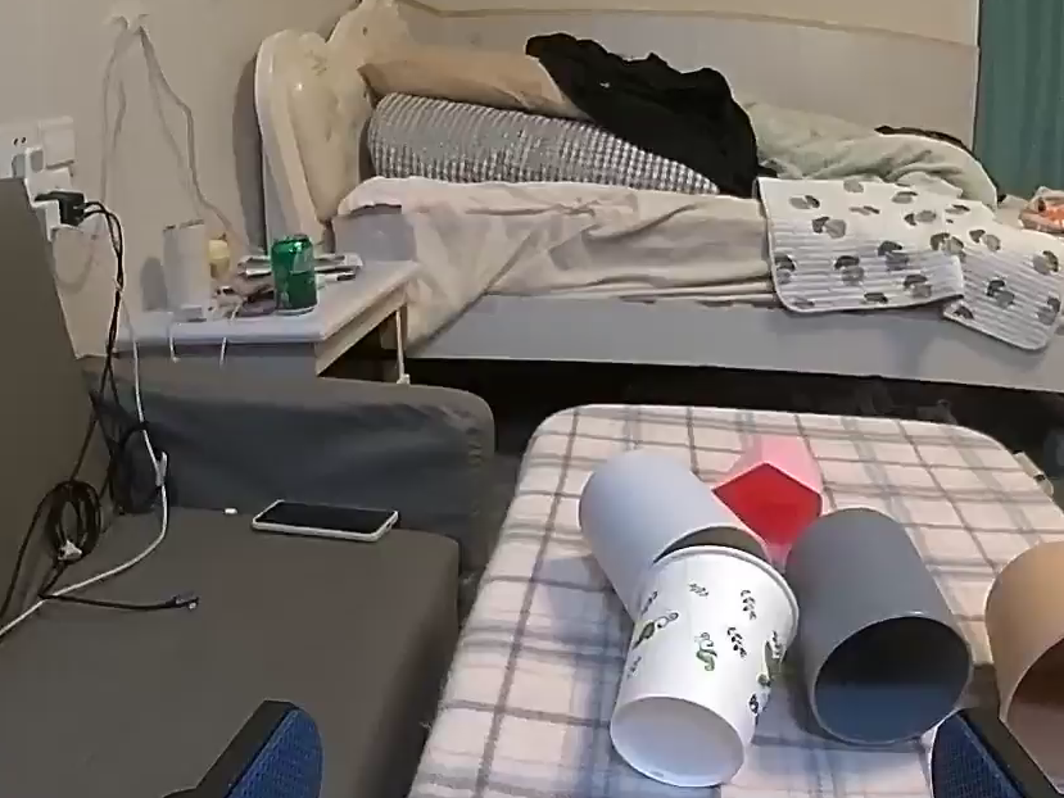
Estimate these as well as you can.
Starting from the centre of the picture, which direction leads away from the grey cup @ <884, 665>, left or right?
Left.
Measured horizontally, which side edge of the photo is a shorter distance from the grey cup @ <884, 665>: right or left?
Right.
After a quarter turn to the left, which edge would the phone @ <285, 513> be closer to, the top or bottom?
Bottom.
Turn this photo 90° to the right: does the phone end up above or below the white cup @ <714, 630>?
Above.
